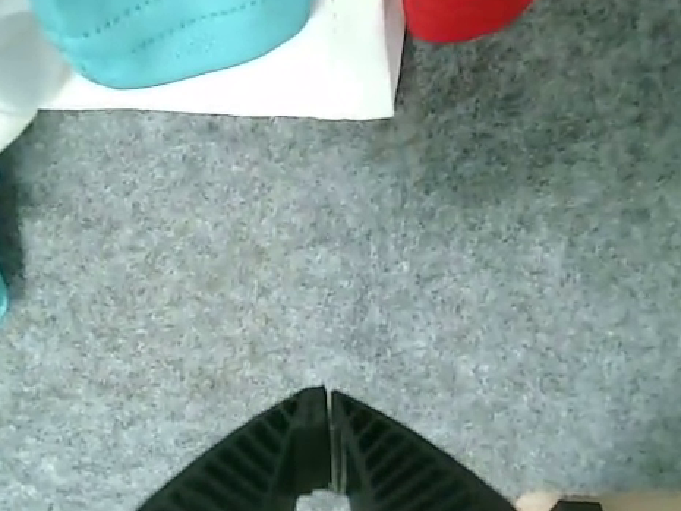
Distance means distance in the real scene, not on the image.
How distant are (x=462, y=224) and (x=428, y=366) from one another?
0.043 m

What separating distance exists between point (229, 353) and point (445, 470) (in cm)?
10.6

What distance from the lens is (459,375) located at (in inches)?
7.48

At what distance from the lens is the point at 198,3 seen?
5.29 inches

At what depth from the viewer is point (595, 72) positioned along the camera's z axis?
166mm

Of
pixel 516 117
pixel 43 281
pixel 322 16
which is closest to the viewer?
pixel 322 16

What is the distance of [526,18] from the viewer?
0.164 meters

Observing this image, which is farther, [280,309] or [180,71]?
[280,309]

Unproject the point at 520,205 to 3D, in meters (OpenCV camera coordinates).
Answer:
(0.048, -0.013, 0.176)

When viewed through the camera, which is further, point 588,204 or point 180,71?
point 588,204

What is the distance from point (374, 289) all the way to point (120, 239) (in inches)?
2.85

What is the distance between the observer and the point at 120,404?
0.669ft

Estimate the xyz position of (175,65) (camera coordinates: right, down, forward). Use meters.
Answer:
(-0.034, -0.039, 0.142)

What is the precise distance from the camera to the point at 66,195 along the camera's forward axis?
0.186 m

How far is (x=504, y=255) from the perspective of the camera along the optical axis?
7.07 inches

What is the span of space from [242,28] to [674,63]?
0.106m

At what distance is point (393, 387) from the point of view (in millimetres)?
194

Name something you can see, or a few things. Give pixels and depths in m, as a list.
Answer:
- white shirt (274, 79): 0.156 m
- teal shirt (166, 0): 0.133 m
